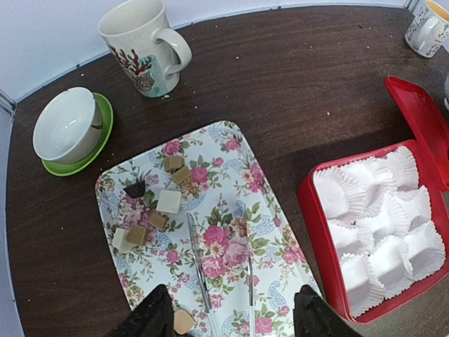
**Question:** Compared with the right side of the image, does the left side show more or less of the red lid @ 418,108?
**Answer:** Less

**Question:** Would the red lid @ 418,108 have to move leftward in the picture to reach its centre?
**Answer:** Yes

